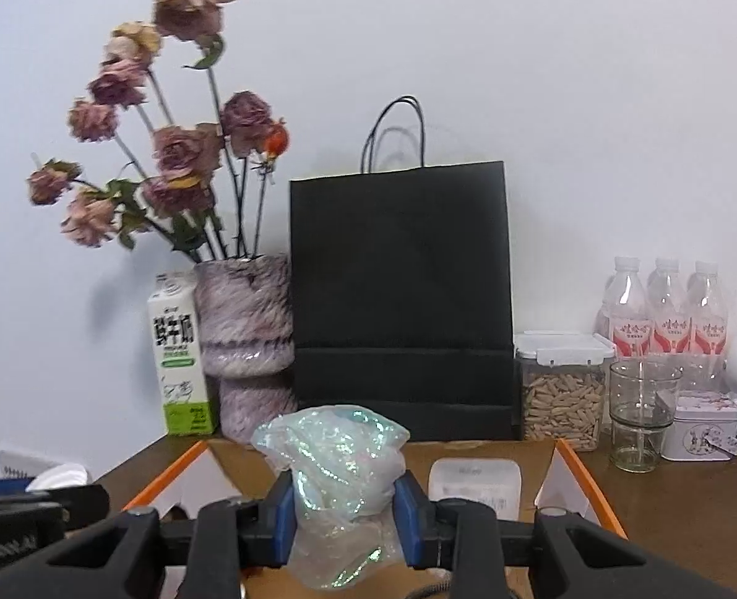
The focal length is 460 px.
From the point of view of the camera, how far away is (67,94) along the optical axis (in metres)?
0.728

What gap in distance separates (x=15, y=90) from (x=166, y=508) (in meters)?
1.054

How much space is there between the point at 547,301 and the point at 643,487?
0.274 meters

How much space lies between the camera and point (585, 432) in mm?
478

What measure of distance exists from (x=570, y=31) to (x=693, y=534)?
2.038 ft

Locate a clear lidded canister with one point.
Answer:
(563,396)

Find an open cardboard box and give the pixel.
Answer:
(476, 452)

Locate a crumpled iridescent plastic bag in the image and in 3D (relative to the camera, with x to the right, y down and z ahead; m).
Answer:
[334,470], at (-0.010, 0.051, 0.131)

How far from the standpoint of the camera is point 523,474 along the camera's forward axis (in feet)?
1.214

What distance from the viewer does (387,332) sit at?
1.713 feet

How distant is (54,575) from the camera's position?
49 millimetres

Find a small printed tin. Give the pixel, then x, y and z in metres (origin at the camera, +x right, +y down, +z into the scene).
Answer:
(702, 436), at (0.391, 0.139, 0.413)

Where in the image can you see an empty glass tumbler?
(643, 414)

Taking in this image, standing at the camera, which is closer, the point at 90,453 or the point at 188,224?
the point at 188,224

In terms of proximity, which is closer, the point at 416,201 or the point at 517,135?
the point at 416,201

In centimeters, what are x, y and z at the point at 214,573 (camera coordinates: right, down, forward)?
(-2.4, 4.3, 6.1)

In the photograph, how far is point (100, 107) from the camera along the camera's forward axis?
48.2 centimetres

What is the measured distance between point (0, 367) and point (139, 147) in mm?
688

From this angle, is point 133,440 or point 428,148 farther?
point 133,440

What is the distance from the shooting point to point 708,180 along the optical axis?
1.644ft

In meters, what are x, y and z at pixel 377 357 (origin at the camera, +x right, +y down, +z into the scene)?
(0.010, 0.066, 0.526)

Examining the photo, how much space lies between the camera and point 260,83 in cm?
63.2
